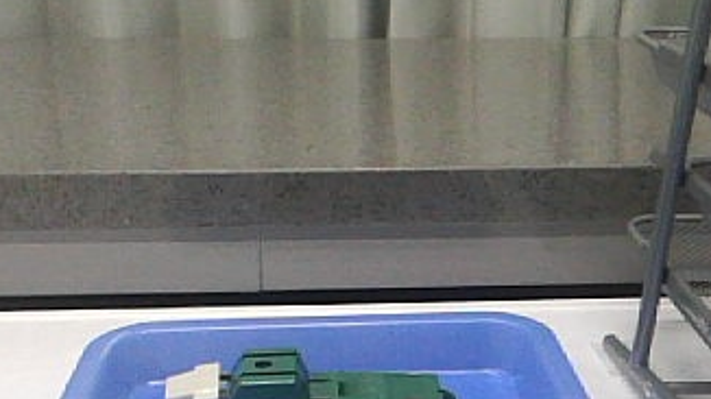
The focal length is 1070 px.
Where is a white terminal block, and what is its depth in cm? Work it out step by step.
Position in the image: (195, 384)
Endpoints: (166, 390), (221, 390)
Apparent size = 221 - 166 = 55 px
Physical size ~ 2.7 cm
Depth = focal length * physical size / apparent size = 1070 * 2.7 / 55 = 52.5 cm
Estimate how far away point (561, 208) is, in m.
0.720
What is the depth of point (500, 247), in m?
0.730
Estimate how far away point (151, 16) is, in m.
1.320
